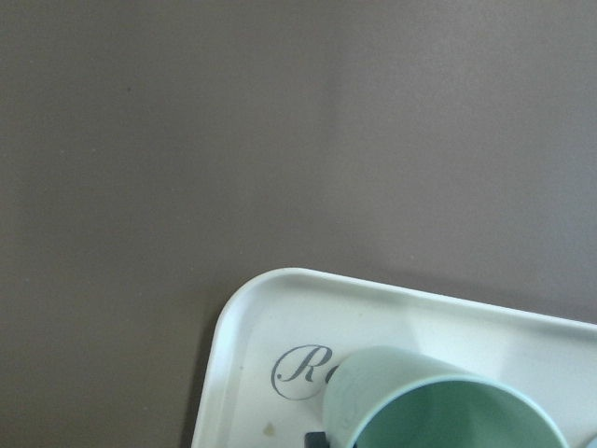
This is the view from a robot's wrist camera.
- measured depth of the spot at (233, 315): 235 millimeters
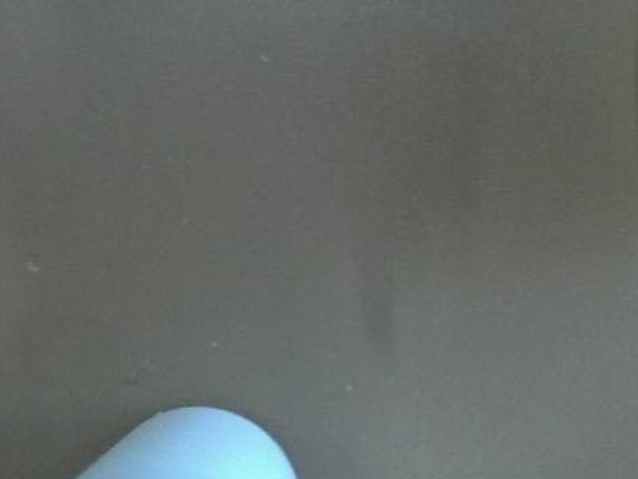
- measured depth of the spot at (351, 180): 211 millimeters
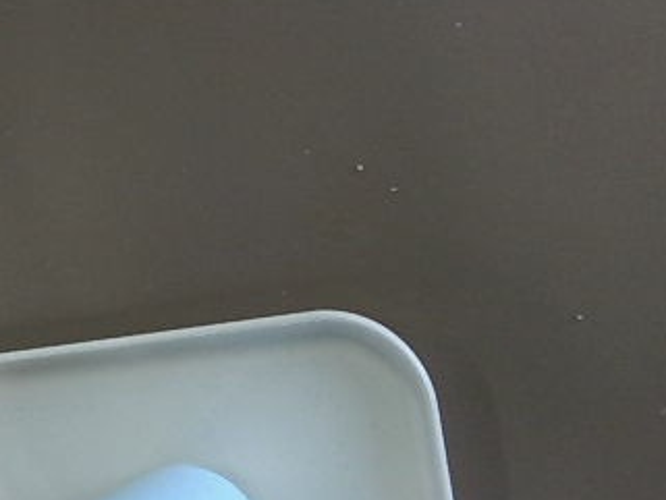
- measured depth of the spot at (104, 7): 325 millimeters
